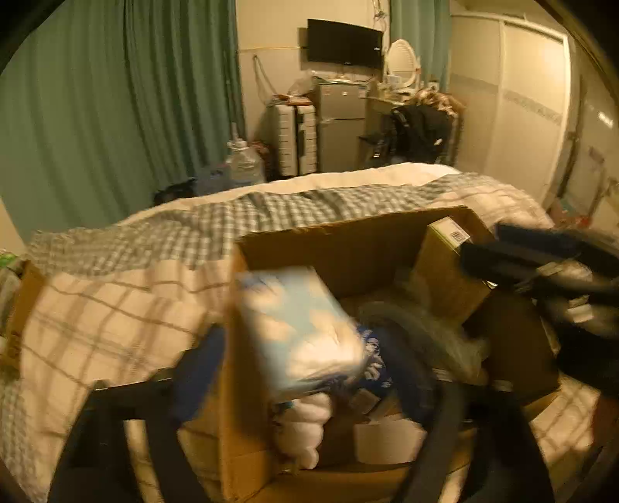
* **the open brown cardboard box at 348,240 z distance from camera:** 19.5 centimetres
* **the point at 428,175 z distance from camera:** 60.0 centimetres
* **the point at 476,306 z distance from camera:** 14.3 centimetres
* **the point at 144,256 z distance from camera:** 28.3 centimetres
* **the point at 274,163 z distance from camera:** 181.2 centimetres
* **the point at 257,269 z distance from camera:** 19.6 centimetres
